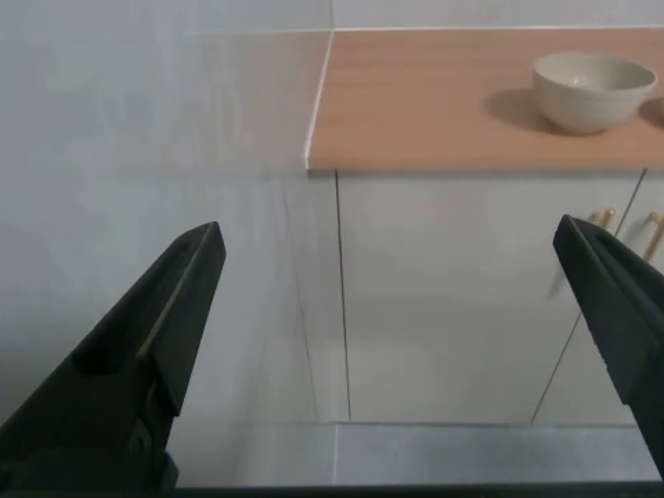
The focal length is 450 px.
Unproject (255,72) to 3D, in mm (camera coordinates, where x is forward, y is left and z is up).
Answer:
(327, 54, 126)

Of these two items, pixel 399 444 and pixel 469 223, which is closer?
pixel 469 223

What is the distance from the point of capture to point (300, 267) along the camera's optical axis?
515 millimetres

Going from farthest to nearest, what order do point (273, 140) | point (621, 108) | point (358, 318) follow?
point (358, 318)
point (621, 108)
point (273, 140)

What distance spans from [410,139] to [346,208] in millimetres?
118

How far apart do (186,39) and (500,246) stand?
52.3 cm

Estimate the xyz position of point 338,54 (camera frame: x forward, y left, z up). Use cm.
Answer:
(83.5, -1.3, 36.0)

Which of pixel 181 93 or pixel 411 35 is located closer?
pixel 181 93

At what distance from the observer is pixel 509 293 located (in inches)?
27.28

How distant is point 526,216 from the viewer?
1.932 ft

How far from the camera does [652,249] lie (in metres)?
0.608

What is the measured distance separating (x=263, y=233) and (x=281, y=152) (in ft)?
0.297

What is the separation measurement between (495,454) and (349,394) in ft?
1.339

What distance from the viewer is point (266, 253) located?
371 millimetres

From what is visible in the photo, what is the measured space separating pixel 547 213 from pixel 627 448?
759 millimetres

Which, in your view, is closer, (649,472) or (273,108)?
(273,108)

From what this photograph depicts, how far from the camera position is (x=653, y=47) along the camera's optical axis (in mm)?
849

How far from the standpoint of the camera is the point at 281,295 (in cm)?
42.7

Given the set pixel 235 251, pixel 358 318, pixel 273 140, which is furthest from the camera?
pixel 358 318

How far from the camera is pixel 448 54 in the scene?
2.724 ft

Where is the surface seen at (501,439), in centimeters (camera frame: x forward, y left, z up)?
(103.0, -40.1, -44.9)

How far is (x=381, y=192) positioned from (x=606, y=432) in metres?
0.897

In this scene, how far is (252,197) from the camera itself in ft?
1.068
